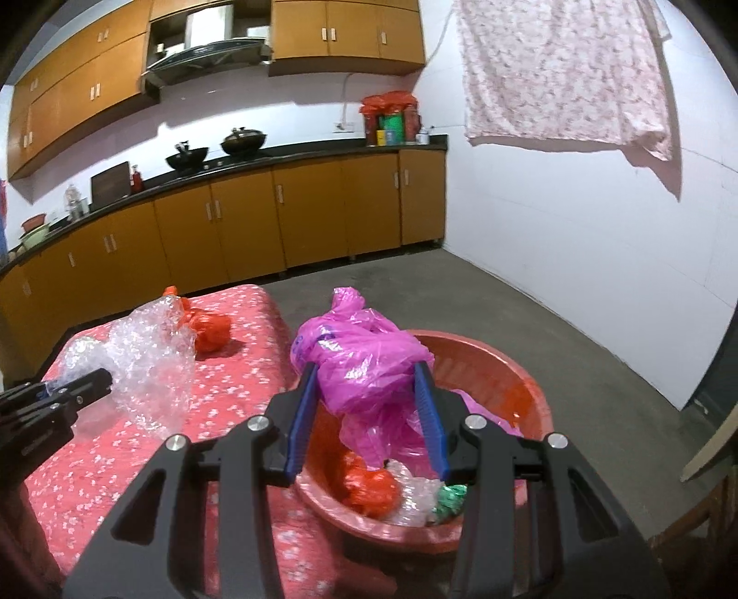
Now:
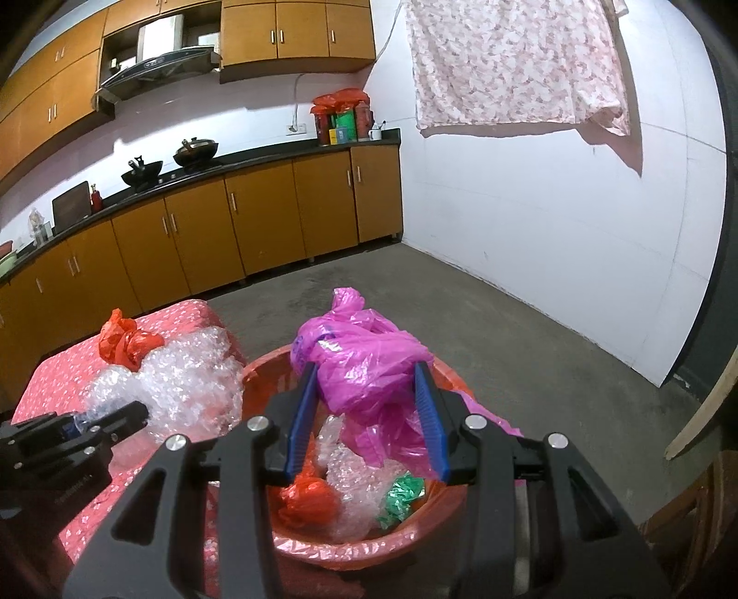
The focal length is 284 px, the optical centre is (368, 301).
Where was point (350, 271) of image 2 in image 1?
[390, 272]
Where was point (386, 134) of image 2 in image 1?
[434, 139]
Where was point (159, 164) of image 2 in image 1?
[205, 150]
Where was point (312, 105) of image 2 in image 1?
[361, 104]
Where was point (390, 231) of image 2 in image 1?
[432, 236]
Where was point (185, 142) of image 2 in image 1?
[234, 130]
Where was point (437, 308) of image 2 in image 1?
[476, 316]
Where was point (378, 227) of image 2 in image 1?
[421, 231]
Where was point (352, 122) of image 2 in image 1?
[401, 124]
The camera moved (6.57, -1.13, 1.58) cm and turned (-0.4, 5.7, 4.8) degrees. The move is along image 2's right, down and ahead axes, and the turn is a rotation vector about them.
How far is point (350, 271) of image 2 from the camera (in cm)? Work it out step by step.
In image 1: (390, 272)
Lens distortion: small
Without the rotation = (390, 272) rotated by (0.4, -5.7, -4.8) degrees = (359, 270)
Parallax in x = 359 - 350 = 9 px, too small to triangulate
Depth ≈ 173.5 cm
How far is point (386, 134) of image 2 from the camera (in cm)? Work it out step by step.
In image 1: (434, 139)
Lens distortion: too large to triangulate
Depth ≈ 175.8 cm
